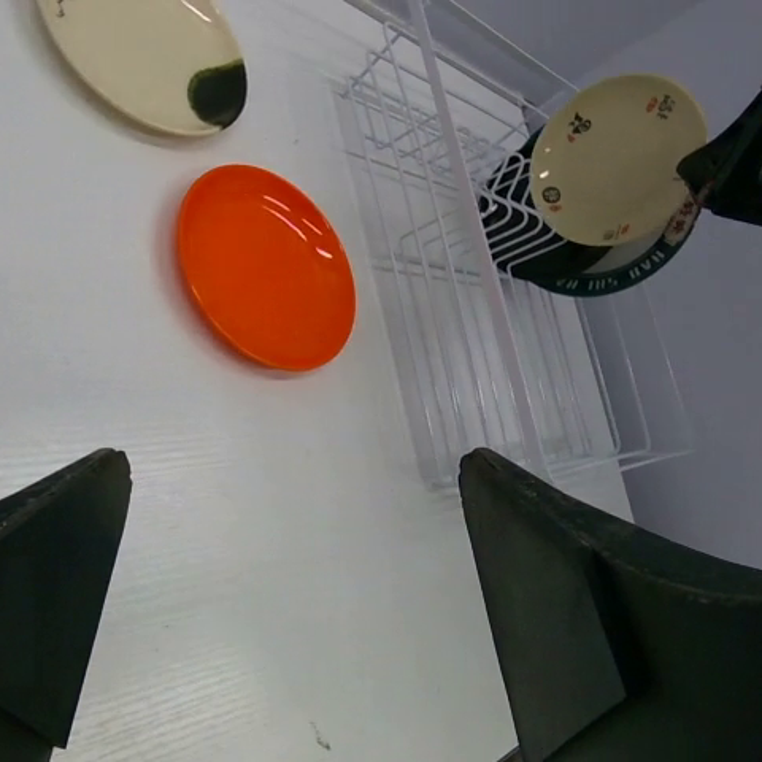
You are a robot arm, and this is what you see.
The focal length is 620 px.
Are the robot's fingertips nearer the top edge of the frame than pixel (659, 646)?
Yes
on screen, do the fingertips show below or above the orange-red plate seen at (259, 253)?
Below
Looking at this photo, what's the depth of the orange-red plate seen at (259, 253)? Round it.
Roughly 17 in
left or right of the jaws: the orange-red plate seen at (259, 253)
Left
